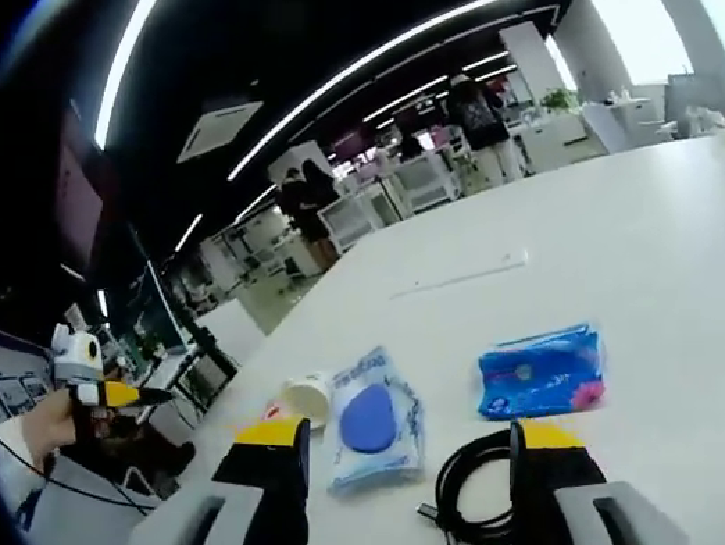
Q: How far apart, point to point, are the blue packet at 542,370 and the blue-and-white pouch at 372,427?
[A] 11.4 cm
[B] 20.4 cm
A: B
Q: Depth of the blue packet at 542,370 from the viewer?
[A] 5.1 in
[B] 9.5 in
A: B
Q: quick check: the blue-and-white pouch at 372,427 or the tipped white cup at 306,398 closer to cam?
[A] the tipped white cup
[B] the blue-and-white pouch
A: B
